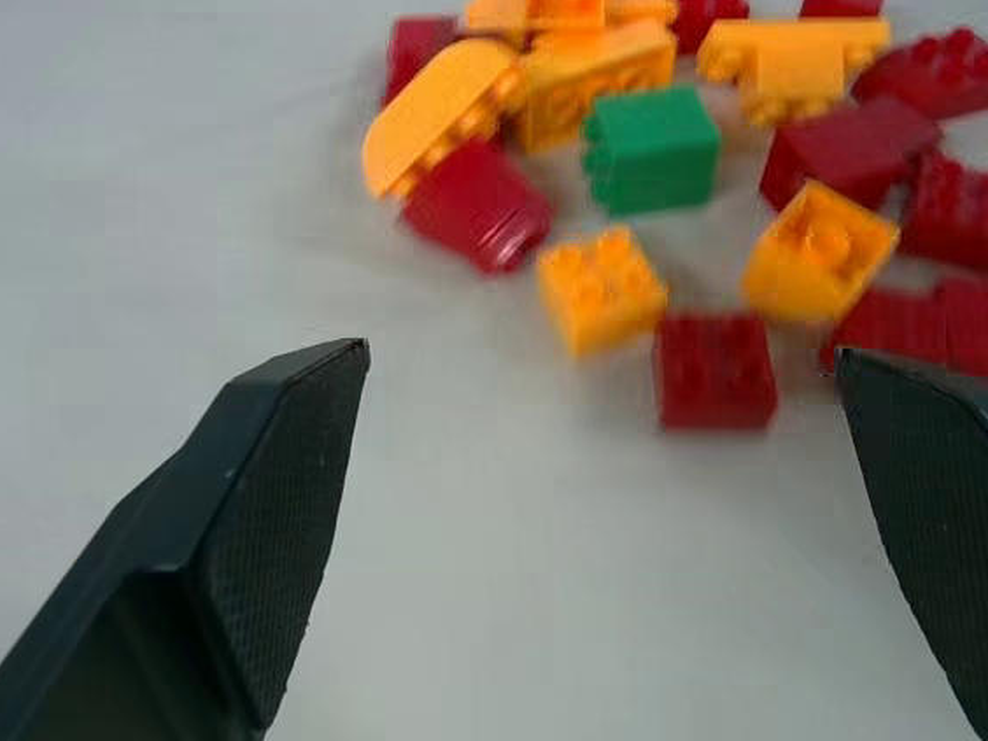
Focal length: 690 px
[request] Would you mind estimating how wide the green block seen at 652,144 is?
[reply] About 4.8 centimetres, judging by the image.
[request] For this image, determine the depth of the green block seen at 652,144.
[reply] Roughly 23.3 centimetres from the viewpoint.
